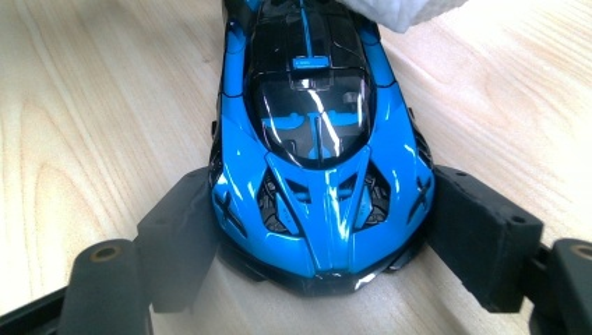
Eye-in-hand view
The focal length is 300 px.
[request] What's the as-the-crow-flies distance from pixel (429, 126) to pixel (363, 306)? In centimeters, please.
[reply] 7.7
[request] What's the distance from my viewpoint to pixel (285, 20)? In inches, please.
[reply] 4.3
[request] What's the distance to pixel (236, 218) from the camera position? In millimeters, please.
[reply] 81
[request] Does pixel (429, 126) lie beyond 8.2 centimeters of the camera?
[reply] Yes.
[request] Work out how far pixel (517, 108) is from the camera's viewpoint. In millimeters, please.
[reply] 130
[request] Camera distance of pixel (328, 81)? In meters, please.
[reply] 0.098
